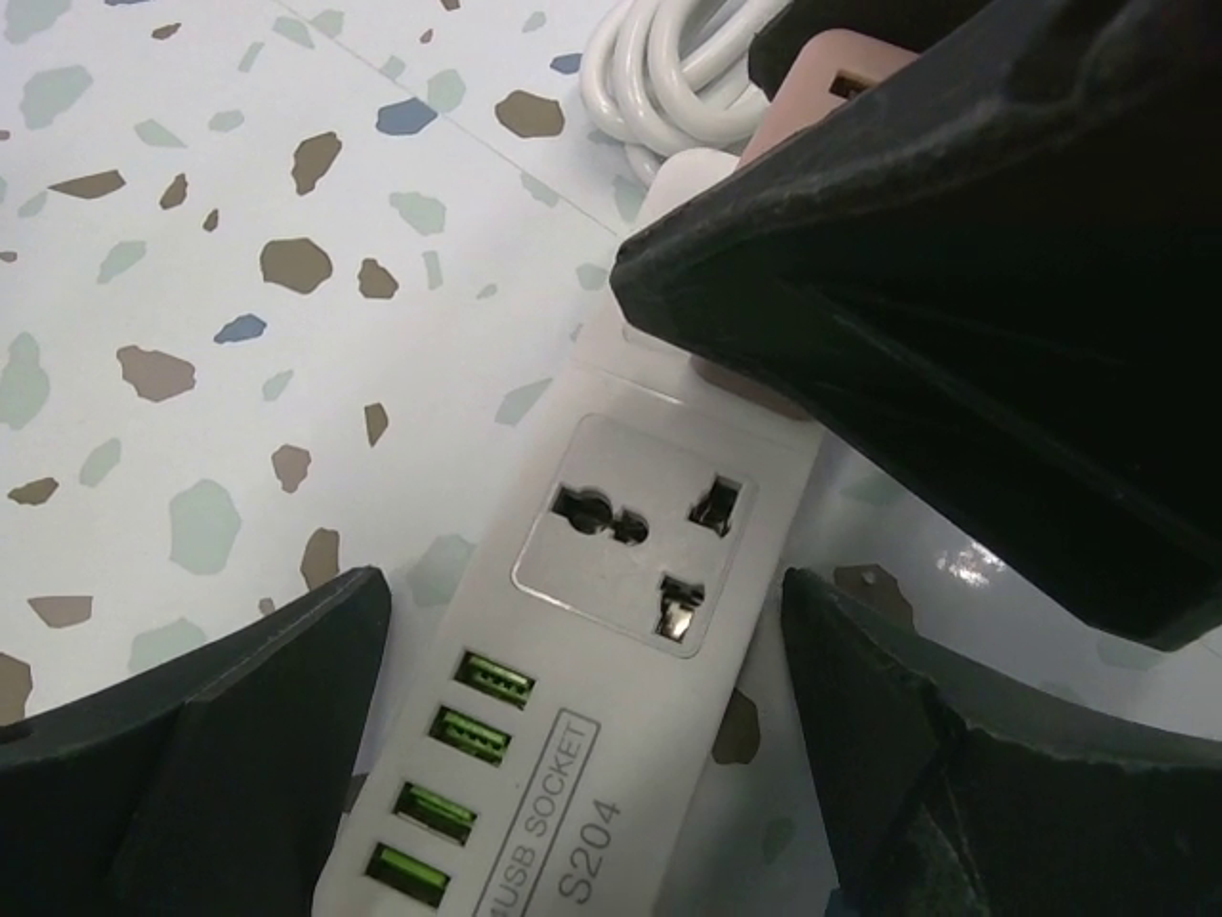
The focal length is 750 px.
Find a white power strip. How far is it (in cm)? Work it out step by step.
Location: (531, 782)
Edges: (452, 600), (718, 721)
Apparent size = √((718 - 452)² + (721 - 600)²) = 292 px
Actual size ≈ 4.8 cm
Depth = focal length × actual size / apparent size = 750 × 4.8 / 292 = 12.3 cm
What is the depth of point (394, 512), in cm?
16.0
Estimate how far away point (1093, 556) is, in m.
0.078
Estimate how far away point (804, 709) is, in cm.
13.2
